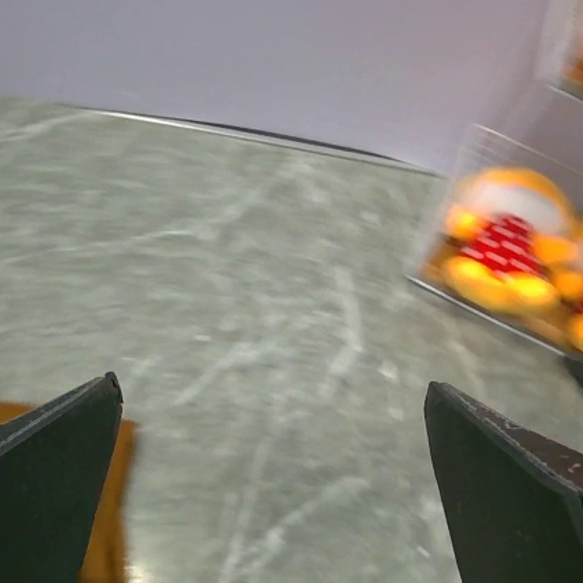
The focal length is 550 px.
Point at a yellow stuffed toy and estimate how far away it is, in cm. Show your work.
Position in the image: (509, 220)
Edges: (450, 239), (569, 242)
Size in pixels = sqrt((569 - 450)^2 + (242 - 239)^2) = 119 px
Physical size ≈ 11.8 cm
Distance = focal length * physical size / size in pixels = 550 * 11.8 / 119 = 54.5 cm
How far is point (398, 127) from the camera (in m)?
0.659
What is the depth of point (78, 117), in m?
0.589
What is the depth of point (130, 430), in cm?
40.2
